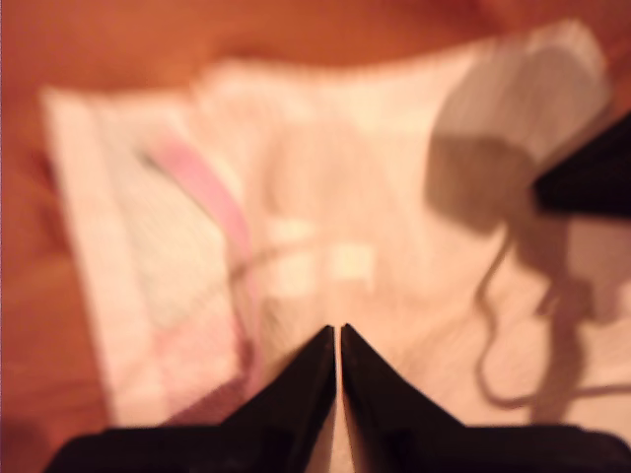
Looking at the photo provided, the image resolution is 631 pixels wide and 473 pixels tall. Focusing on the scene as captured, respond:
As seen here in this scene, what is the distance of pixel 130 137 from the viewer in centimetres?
13.8

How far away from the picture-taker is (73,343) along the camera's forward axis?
119mm

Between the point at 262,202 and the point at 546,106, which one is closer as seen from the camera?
the point at 262,202

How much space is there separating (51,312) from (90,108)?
0.203ft

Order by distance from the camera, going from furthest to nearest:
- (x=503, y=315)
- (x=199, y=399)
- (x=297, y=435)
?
(x=503, y=315)
(x=199, y=399)
(x=297, y=435)

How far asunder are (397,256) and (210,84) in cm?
8.8

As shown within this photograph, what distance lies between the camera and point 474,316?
0.163m

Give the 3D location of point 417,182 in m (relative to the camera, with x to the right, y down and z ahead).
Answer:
(0.035, -0.024, 0.172)

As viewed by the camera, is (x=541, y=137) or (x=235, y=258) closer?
(x=235, y=258)

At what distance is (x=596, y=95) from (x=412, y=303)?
5.61 inches

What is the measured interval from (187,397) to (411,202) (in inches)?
4.01

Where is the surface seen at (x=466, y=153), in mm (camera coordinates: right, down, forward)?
(57, -38, 182)

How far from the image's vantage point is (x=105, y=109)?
0.138 m

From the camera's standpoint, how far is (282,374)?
99 millimetres

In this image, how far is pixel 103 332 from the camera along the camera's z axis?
4.82 inches

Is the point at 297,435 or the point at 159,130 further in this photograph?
the point at 159,130

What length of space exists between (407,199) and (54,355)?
0.402 feet

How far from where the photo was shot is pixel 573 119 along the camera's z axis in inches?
7.91

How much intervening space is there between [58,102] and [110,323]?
2.68 inches

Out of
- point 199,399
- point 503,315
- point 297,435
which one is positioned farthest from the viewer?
point 503,315

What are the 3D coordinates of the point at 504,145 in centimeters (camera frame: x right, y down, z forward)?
(7.4, -4.2, 18.8)

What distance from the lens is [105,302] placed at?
0.125 metres

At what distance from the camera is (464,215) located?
0.174 m
